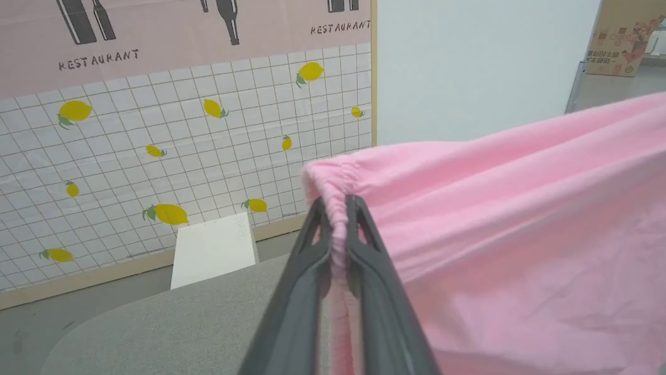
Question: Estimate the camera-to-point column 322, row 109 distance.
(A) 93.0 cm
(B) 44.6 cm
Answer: A

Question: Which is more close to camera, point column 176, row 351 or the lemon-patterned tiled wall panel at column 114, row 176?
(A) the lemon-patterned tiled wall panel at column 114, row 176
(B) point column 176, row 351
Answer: B

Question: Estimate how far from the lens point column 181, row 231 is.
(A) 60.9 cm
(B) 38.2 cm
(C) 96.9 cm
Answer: C

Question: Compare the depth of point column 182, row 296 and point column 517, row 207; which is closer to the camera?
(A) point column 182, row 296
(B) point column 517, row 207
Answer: B

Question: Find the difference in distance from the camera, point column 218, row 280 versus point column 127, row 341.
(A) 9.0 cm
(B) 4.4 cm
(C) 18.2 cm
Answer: A

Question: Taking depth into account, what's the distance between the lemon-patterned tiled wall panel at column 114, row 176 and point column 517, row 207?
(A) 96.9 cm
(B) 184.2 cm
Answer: A

